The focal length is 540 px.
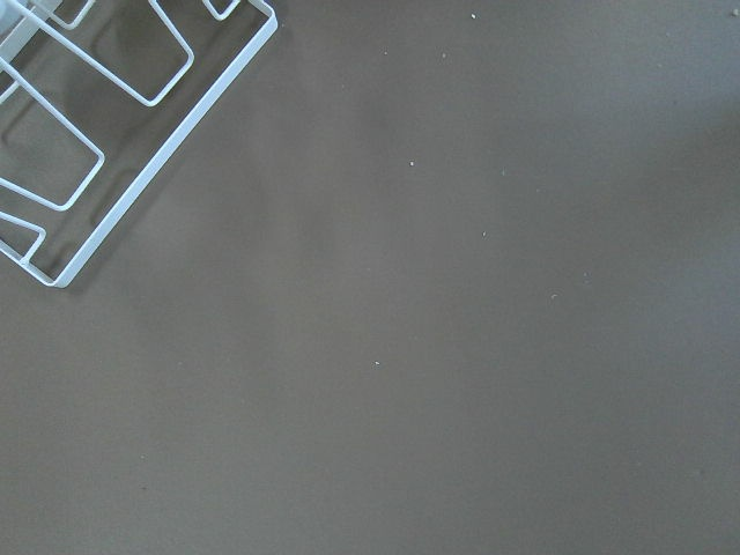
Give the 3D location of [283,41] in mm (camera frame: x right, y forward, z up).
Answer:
(-58, 359, 160)

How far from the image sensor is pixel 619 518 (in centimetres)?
33.5

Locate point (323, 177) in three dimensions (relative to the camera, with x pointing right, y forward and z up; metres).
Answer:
(-0.031, 0.351, 0.067)

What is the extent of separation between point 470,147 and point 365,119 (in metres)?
0.071

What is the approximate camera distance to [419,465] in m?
0.336

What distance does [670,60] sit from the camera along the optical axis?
0.361 m

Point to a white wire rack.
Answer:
(81, 152)

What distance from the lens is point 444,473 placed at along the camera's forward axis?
33.6 cm

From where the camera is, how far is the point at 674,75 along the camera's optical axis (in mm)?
360

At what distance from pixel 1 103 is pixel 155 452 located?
9.84 inches

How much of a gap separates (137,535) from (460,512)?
0.657ft

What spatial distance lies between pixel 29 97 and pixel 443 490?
0.370m

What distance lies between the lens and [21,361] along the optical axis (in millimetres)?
339

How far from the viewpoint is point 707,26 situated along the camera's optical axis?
0.364m

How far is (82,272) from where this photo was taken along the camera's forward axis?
34.4cm
